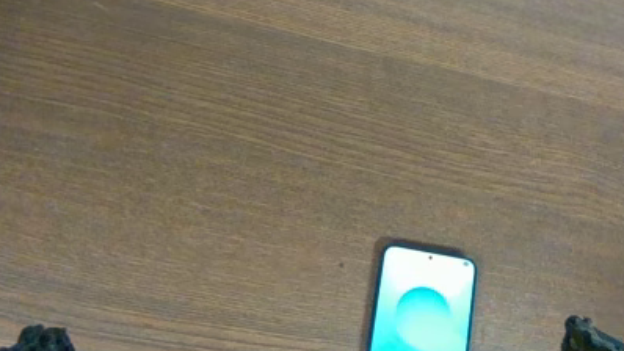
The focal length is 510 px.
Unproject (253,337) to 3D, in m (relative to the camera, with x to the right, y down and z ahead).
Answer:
(-0.043, 0.119, 0.375)

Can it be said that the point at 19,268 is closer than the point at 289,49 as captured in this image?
Yes

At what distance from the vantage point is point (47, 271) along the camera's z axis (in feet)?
1.219

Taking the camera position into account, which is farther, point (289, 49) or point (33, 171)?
point (289, 49)

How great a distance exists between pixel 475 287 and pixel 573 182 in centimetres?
12.8

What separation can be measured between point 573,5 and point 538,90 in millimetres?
98

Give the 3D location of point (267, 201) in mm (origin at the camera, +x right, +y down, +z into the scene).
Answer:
(-35, 20, 399)

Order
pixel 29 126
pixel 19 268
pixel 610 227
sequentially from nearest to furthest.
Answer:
pixel 19 268, pixel 29 126, pixel 610 227

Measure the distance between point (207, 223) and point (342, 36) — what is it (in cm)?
19.4

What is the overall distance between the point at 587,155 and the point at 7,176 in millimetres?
472

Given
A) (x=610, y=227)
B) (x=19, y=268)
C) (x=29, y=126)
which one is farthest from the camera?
(x=610, y=227)

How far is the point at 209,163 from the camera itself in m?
0.401

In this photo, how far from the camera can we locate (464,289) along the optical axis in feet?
1.280

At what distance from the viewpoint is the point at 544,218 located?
0.419m

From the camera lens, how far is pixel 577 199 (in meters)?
0.427

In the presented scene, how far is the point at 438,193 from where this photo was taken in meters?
0.415

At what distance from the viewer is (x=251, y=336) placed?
0.375 meters

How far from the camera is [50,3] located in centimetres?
41.8

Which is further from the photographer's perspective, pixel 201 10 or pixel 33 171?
pixel 201 10

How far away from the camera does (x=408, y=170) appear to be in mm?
417

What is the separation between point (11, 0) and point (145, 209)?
20.7 centimetres

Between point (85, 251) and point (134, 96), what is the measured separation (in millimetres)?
126

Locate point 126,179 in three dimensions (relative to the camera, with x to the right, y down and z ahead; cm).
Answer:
(-14.2, 0.3, 39.2)
